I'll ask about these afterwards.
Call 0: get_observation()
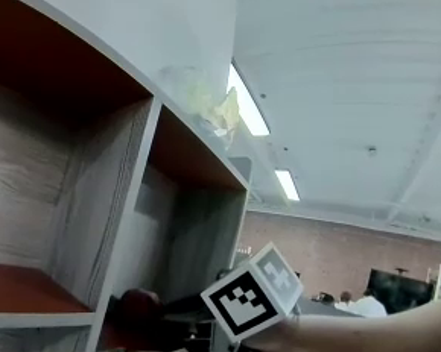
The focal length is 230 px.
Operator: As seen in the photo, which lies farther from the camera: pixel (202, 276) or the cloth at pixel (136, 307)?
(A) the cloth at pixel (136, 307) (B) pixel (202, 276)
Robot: (B)
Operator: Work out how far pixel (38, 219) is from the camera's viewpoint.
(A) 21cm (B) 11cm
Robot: (A)
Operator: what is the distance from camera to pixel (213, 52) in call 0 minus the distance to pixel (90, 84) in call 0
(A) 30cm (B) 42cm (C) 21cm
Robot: (B)
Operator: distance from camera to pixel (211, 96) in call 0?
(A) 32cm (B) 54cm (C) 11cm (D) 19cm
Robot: (A)
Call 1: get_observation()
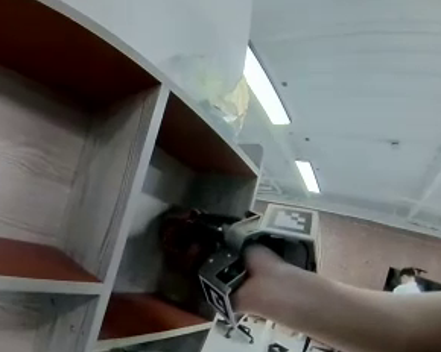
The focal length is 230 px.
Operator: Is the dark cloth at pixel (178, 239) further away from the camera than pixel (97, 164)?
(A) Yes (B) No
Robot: (A)
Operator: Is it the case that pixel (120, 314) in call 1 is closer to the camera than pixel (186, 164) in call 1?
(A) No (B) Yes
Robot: (B)
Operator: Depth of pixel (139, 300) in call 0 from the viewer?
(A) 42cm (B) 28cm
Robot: (B)
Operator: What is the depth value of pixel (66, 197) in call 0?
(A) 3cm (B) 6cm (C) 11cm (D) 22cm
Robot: (D)
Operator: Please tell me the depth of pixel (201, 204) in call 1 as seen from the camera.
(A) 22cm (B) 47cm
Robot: (B)
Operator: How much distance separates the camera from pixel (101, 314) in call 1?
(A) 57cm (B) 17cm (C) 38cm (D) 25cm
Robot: (B)
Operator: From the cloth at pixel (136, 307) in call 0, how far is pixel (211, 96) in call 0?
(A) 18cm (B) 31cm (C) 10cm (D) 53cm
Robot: (B)
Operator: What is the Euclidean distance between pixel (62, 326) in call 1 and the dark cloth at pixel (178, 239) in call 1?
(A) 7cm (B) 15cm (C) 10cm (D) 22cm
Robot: (D)
